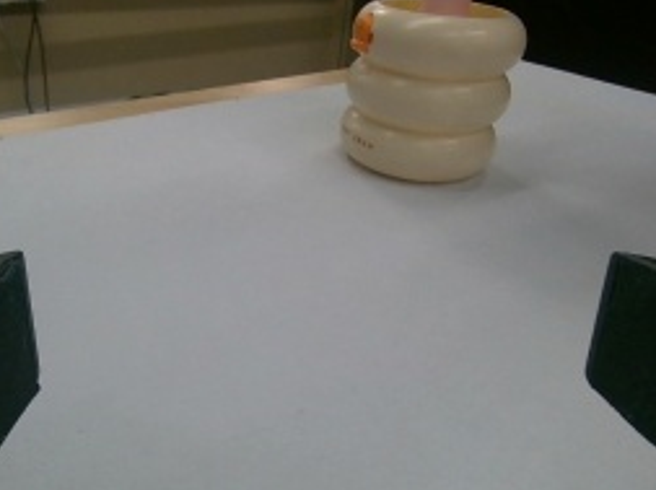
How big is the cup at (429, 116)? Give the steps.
Physical size ≈ 9.3 cm
Endpoints: (423, 179), (441, 16)
Size in the image = √((441 − 423)² + (179 − 16)²) = 164 px
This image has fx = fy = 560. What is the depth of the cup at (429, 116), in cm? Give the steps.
Depth = focal length × physical size / size in the image = 560 × 9.3 / 164 = 31.8 cm
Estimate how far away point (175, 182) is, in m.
0.345
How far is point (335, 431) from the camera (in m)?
0.188
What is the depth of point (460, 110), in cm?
32.7
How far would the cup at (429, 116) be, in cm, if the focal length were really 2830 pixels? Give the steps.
Depth = focal length × physical size / size in the image = 2830 × 9.3 / 164 = 160.5 cm
